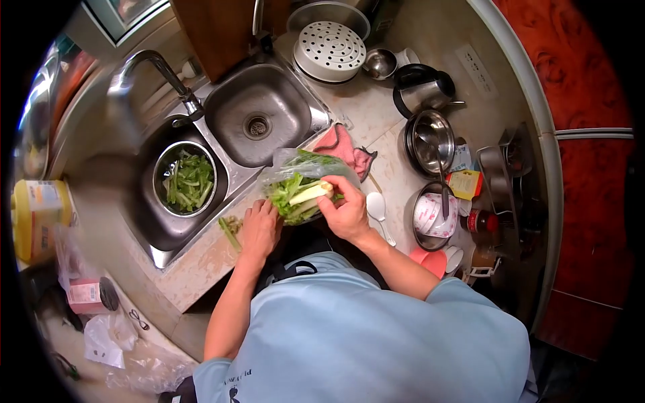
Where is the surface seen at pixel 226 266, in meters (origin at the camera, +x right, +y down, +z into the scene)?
(-0.287, 0.185, 0.520)

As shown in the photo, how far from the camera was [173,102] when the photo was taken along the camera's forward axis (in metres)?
0.465

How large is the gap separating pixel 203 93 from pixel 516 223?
1.133 meters

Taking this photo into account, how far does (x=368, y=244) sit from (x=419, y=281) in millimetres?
127

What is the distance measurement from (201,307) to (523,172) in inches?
44.87

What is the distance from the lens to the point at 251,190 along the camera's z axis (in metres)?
0.532

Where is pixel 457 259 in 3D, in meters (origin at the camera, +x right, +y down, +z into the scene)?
(0.503, 0.225, 0.659)

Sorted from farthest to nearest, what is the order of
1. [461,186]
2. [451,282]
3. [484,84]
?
[461,186]
[484,84]
[451,282]

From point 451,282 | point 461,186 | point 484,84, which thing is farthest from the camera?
point 461,186

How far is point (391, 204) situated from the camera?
0.655 metres

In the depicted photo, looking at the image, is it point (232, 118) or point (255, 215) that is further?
point (232, 118)

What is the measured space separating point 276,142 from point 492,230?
91.1cm

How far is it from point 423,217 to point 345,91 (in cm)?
47.9

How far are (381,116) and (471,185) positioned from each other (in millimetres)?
401

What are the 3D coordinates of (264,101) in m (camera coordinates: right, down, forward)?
(-0.229, -0.368, 0.674)

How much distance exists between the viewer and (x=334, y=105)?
1.986ft

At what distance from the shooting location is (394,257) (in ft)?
1.177

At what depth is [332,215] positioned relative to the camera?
1.116 feet

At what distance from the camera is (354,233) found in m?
0.352

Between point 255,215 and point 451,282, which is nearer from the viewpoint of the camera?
point 451,282

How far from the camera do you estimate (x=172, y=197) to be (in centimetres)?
60.4

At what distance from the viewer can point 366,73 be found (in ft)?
2.027
